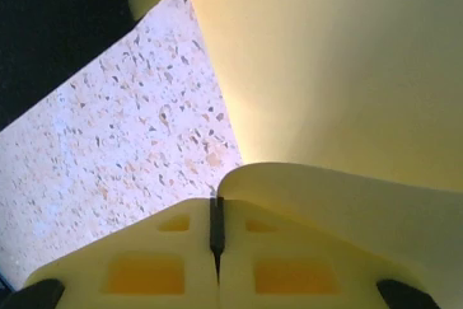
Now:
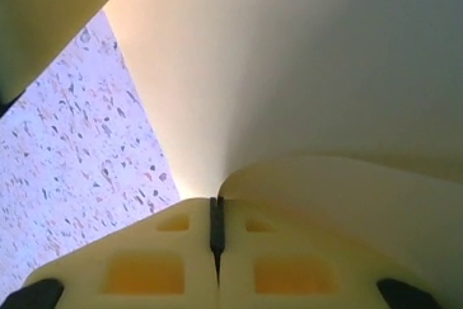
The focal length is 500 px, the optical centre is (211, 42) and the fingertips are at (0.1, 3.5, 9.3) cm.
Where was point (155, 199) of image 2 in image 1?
[210, 137]
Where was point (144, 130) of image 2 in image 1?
[205, 75]
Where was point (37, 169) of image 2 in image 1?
[93, 118]
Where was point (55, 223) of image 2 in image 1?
[105, 168]
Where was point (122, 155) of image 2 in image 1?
[182, 99]
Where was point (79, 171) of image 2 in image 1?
[136, 117]
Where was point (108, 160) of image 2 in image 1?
[167, 105]
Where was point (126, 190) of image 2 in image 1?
[182, 131]
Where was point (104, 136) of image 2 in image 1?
[166, 83]
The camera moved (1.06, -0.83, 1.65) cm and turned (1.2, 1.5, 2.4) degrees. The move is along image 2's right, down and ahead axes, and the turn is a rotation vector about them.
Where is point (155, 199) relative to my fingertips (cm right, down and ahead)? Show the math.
Match in image 1: (210, 137)
Lens distortion: small
Corrected for the turn = (210, 137) rotated by (-1.2, -1.5, -2.4) degrees = (201, 148)
Disparity in y = 148 - 199 = -51 px
Pixels from centre = 148 - 42 = 106 px
Depth = (focal length * move down - pixels from centre * move ahead) / disparity = (500 * (-0.83) - 106 * 1.65) / (-51) = (-415 - 174.9) / (-51) = -589.9 / (-51) = 11.6 cm
Right of the camera = (x - centre x) * depth / focal length = (155 - 211) * 11.6 / 500 = -1.3 cm
Down from the camera = (y - centre y) * depth / focal length = (199 - 42) * 11.6 / 500 = 3.6 cm
From the fingertips = (right, down, depth) - fingertips = (-1.3, 3.6, 11.6) - (0.1, 3.5, 9.3) = (-1.4, 0.1, 2.3) cm
Between the fingers? no
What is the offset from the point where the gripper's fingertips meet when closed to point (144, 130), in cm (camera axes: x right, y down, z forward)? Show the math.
Match in image 1: (205, 75)
Lens distortion: small
Corrected for the turn = (205, 75) rotated by (-1.2, -1.5, -2.4) degrees = (193, 86)
Disparity in x = 193 - 144 = 49 px
Pixels from centre = 193 - 211 = -18 px
Depth = (focal length * move right - pixels from centre * move ahead) / disparity = (500 * 1.06 - (-18) * 1.65) / 49 = (530 - (-29.7)) / 49 = 559.7 / 49 = 11.4 cm
Right of the camera = (x - centre x) * depth / focal length = (144 - 211) * 11.4 / 500 = -1.5 cm
Down from the camera = (y - centre y) * depth / focal length = (130 - 42) * 11.4 / 500 = 2.0 cm
From the fingertips = (right, down, depth) - fingertips = (-1.5, 2.0, 11.4) - (0.1, 3.5, 9.3) = (-1.6, -1.5, 2.1) cm
Between the fingers? no
